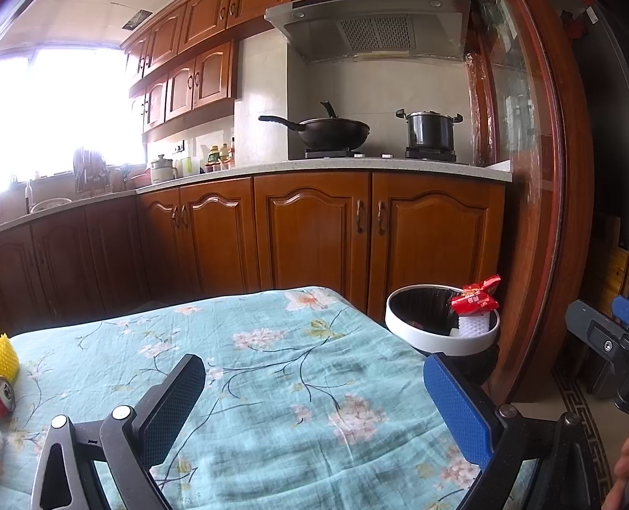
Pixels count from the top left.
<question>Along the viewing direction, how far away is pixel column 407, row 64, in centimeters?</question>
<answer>Around 113 cm</answer>
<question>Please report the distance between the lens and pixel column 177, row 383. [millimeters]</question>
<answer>Around 82 mm</answer>
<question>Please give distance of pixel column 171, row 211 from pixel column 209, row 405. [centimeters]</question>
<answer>Around 121 cm</answer>
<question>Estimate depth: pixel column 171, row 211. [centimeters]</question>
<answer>Around 121 cm</answer>
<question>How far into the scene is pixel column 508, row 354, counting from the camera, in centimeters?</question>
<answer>Around 68 cm</answer>
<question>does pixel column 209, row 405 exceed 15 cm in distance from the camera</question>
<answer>Yes</answer>
